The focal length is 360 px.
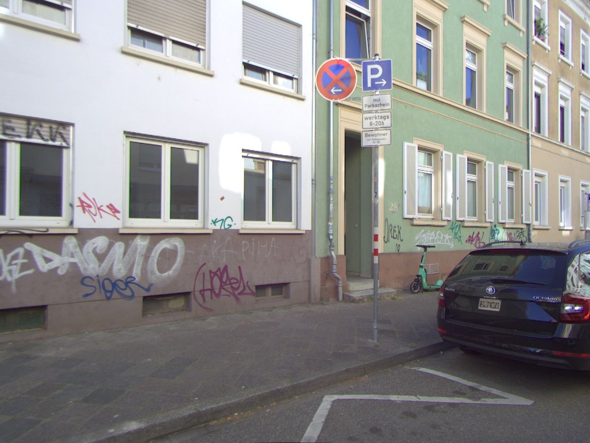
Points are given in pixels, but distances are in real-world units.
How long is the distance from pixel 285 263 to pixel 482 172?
26.1 feet

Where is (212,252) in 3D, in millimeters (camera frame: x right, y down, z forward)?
(-1439, 516, 6280)

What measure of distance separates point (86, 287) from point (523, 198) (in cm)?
1395

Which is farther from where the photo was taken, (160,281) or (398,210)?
(398,210)

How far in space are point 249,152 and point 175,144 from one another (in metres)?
1.38

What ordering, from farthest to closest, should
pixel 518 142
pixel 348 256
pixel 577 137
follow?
pixel 577 137 > pixel 518 142 > pixel 348 256

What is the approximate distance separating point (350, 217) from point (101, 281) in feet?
20.4

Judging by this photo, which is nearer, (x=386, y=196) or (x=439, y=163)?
(x=386, y=196)

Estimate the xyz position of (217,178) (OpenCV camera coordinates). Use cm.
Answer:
(-136, -72, 636)

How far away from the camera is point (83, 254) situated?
5.13 meters

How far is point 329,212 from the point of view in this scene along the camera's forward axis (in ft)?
25.4

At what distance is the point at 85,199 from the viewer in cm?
517

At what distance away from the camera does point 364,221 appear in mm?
9076

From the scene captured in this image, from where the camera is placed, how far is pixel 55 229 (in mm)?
4901

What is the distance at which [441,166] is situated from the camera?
1027 cm

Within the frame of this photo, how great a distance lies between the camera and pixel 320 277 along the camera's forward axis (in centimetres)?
763

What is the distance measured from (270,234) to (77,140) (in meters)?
3.47

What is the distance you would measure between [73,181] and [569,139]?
19002 millimetres

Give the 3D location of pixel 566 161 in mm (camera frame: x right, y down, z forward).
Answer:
(11814, -2510, 15890)

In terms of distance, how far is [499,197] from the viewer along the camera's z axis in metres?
12.3

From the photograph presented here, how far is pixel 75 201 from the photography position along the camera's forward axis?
5.11 meters

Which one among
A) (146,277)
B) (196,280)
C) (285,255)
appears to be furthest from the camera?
(285,255)
